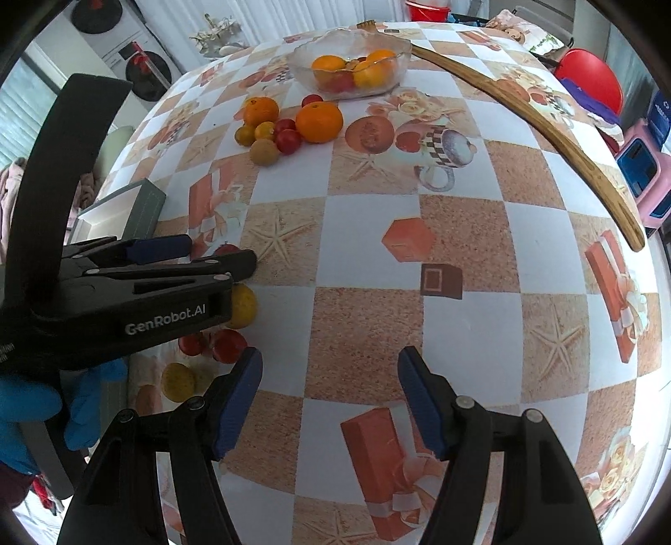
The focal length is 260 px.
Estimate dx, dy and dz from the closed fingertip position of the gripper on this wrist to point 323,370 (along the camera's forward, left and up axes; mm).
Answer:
(10, 4, -11)

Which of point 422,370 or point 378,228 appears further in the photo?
point 378,228

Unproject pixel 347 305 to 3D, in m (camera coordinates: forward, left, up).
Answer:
(0.148, -0.011, -0.011)

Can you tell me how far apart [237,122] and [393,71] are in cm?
17.8

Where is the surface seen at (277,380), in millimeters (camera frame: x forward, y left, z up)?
(144, 30, -56)

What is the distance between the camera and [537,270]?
0.124 metres

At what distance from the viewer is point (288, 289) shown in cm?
15.9

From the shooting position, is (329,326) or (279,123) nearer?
(329,326)

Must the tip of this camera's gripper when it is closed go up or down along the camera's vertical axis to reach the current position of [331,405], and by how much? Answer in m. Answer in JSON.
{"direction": "down", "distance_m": 0.030}

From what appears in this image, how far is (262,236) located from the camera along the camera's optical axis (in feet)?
0.580

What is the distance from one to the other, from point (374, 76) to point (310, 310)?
0.202m

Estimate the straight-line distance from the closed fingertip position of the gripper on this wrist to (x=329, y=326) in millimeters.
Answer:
22

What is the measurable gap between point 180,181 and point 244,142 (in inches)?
3.43

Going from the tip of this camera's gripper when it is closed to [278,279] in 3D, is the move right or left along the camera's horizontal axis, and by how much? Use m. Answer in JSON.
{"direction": "left", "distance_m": 0.033}

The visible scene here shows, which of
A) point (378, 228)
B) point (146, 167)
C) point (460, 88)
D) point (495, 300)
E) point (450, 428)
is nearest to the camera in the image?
point (450, 428)

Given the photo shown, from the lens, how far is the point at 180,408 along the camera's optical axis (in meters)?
0.069

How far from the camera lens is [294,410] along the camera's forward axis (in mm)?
136

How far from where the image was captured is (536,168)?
14.1 cm

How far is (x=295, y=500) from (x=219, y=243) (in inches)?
7.45

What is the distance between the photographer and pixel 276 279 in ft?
0.536

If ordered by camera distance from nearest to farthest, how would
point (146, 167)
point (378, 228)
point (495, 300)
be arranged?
1. point (495, 300)
2. point (378, 228)
3. point (146, 167)

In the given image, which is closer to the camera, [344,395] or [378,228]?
[344,395]

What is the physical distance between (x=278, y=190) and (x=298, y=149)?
0.044 meters

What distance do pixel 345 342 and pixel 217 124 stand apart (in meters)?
0.292

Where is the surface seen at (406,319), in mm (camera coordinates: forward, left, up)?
(137, -43, -18)

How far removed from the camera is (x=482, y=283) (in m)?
0.132

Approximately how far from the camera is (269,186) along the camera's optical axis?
0.190 m
